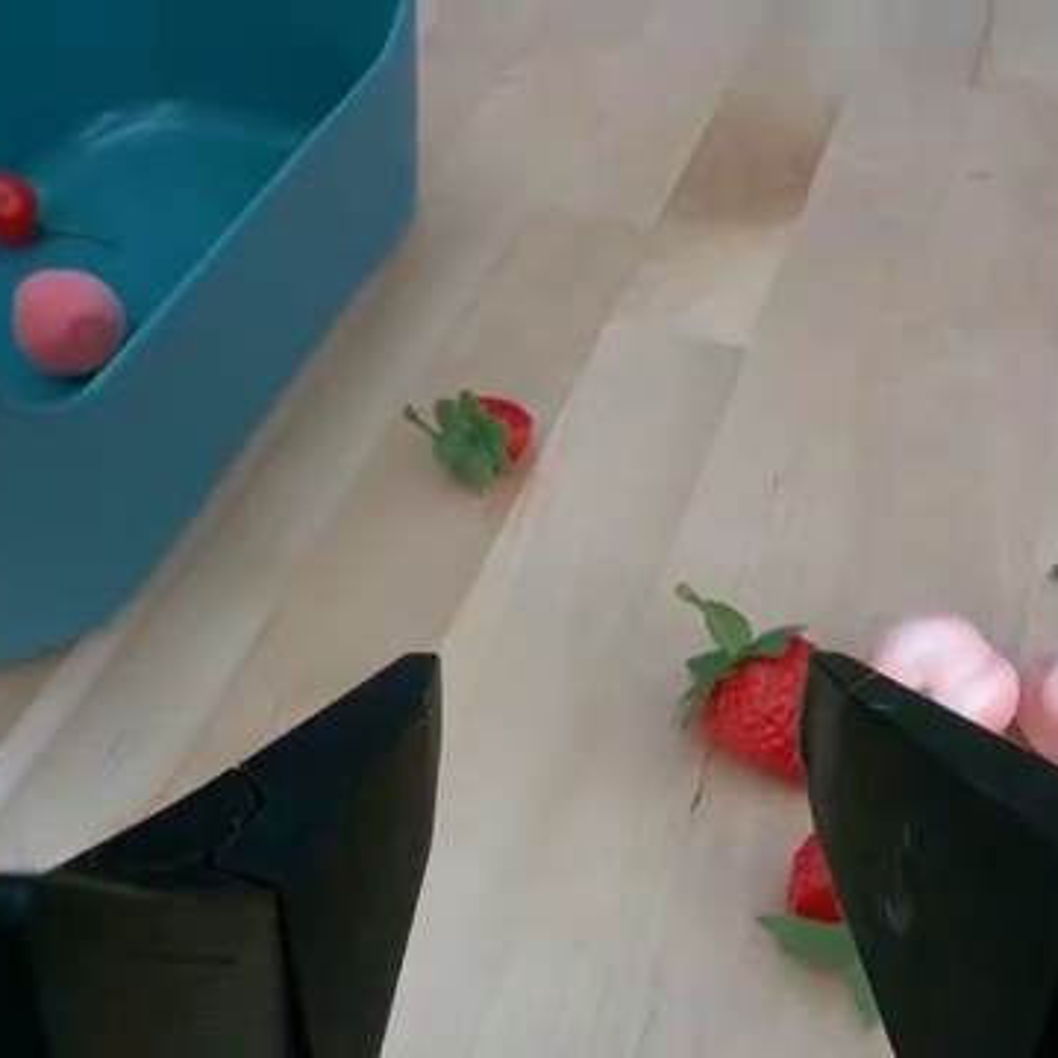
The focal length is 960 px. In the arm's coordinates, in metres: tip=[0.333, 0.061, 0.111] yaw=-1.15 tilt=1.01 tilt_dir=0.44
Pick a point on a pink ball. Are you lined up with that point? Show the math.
Pink ball: at (66, 307)
Where the gripper would land if it went straight down: (605, 969)
Error right in the image ≈ -0.160 m
Error up in the image ≈ 0.188 m
Image right, in the arm's axes = (cos(yaw), sin(yaw)) = (cos(-1.15), sin(-1.15)) = (0.408, -0.913)
Image up, in the arm's axes = (-sin(yaw), cos(yaw)) = (0.913, 0.408)
Move = error right × image right + error up × image up = -0.160 × (0.408, -0.913) + 0.188 × (0.913, 0.408) = (0.106, 0.223) m
Target = tip + move = (0.333, 0.061) + (0.106, 0.223) = (0.439, 0.284) m
Distance to move = √(0.106² + 0.223²) = 0.247 m
Lined up (within 0.02 m)? 0.247 ≥ 0.02, so no
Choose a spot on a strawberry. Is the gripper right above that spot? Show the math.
Strawberry: at (483, 424)
Where the gripper would land if it went straight down: (605, 969)
Error right in the image ≈ -0.029 m
Error up in the image ≈ 0.143 m
Image right, in the arm's axes = (cos(yaw), sin(yaw)) = (cos(-1.15), sin(-1.15)) = (0.408, -0.913)
Image up, in the arm's axes = (-sin(yaw), cos(yaw)) = (0.913, 0.408)
Move = error right × image right + error up × image up = -0.029 × (0.408, -0.913) + 0.143 × (0.913, 0.408) = (0.119, 0.085) m
Target = tip + move = (0.333, 0.061) + (0.119, 0.085) = (0.452, 0.146) m
Distance to move = √(0.119² + 0.085²) = 0.146 m
Lined up (within 0.02 m)? 0.146 ≥ 0.02, so no
